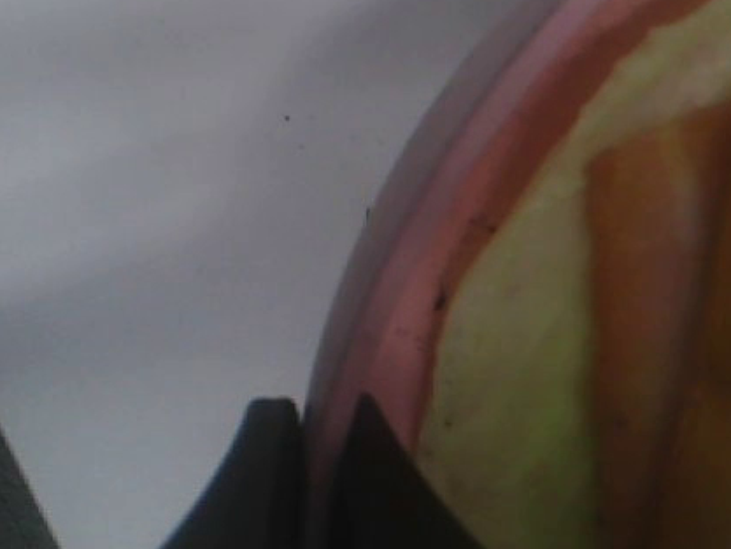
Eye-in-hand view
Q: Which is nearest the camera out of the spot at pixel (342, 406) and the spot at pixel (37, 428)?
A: The spot at pixel (342, 406).
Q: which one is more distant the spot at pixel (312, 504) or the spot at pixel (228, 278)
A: The spot at pixel (228, 278).
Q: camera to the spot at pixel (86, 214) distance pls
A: 21.2 cm.
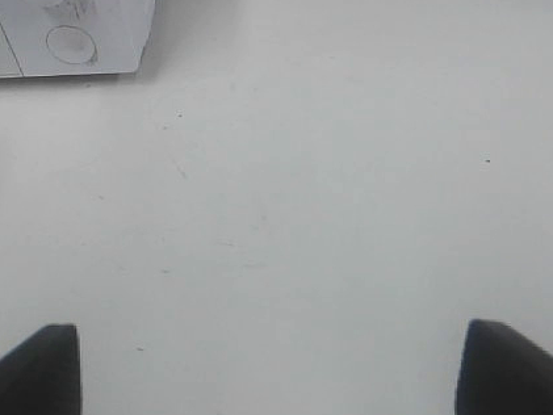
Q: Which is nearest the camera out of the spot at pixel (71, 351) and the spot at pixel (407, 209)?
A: The spot at pixel (71, 351).
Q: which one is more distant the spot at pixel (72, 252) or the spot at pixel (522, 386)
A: The spot at pixel (72, 252).
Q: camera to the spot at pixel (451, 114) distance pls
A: 50.0 cm.
